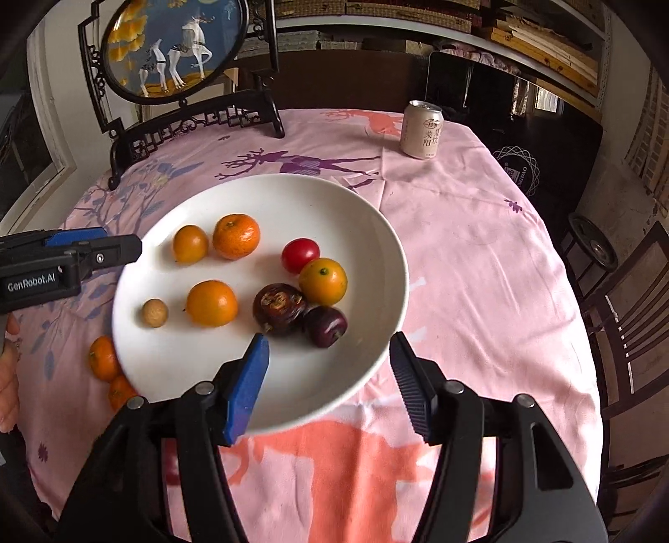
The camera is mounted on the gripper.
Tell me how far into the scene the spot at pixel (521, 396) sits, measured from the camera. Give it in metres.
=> 0.063 metres.
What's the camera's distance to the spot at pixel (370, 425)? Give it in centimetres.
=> 14.8 centimetres.
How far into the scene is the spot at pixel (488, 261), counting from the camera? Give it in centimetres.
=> 23.0 centimetres.
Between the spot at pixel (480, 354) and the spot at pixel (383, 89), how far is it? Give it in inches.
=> 42.2 inches.
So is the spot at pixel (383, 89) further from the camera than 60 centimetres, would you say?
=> Yes.
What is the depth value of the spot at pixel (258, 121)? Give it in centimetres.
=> 46.4 centimetres.
